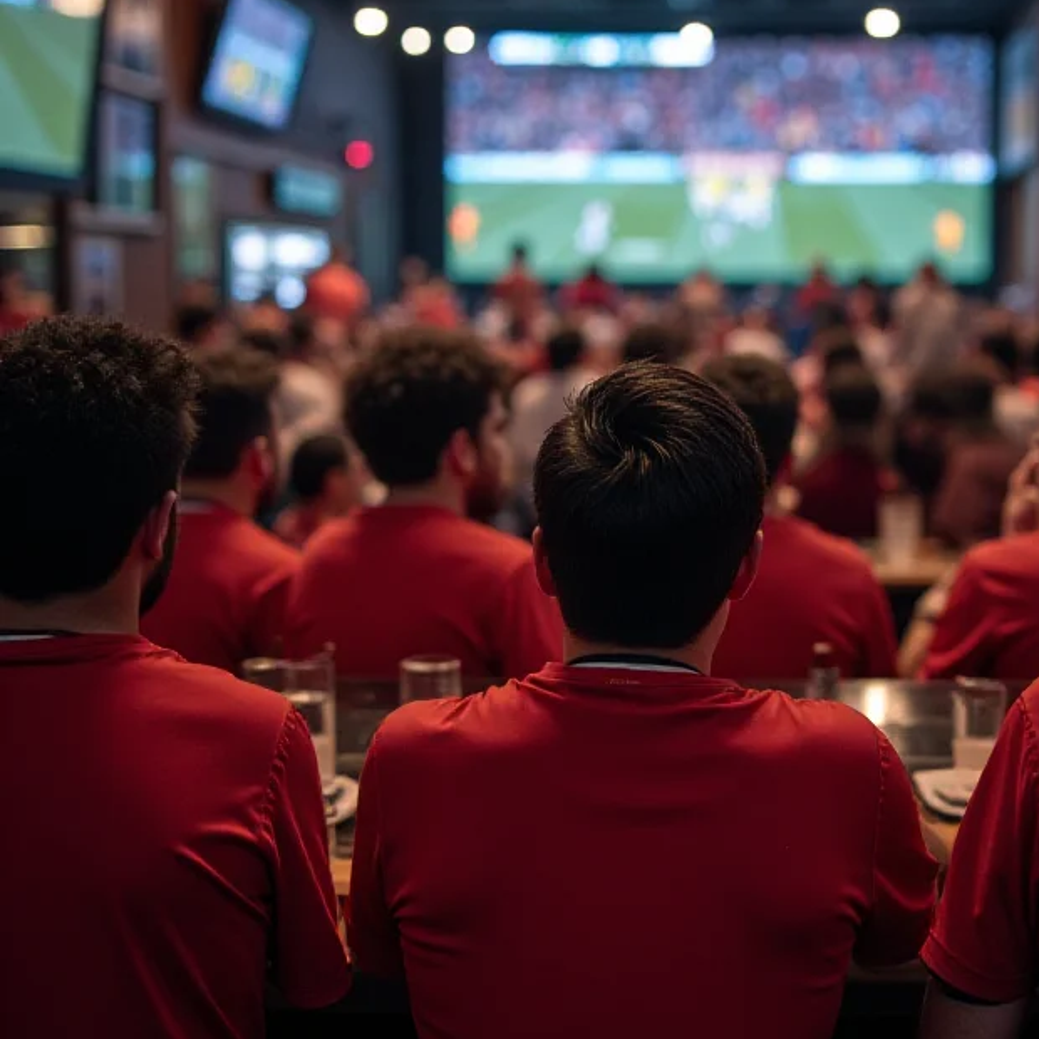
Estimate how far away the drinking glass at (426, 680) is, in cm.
214.6
